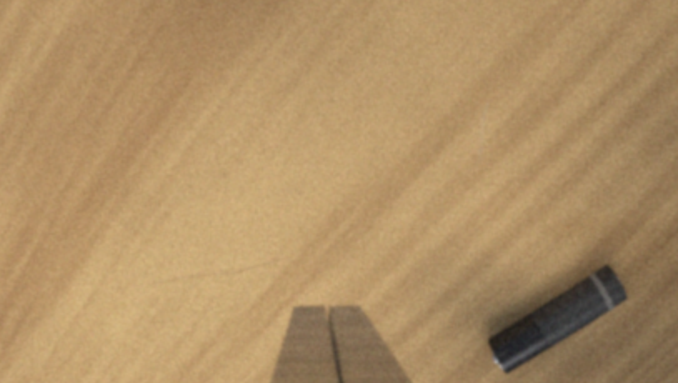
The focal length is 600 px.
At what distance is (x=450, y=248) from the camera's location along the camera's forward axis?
18.6 cm

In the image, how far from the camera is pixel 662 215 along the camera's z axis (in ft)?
0.625

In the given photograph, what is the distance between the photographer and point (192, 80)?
15.2cm

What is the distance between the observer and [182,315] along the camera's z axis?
0.185 metres

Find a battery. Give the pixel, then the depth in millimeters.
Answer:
[557,318], 189 millimeters

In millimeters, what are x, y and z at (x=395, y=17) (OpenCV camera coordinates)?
(15, -45, 152)

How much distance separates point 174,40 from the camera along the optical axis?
14.7cm

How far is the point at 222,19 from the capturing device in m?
0.146

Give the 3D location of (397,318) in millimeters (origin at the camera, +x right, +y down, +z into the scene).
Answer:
(20, 42, 196)

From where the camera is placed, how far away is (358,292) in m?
0.189

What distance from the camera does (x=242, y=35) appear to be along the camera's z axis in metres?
0.149
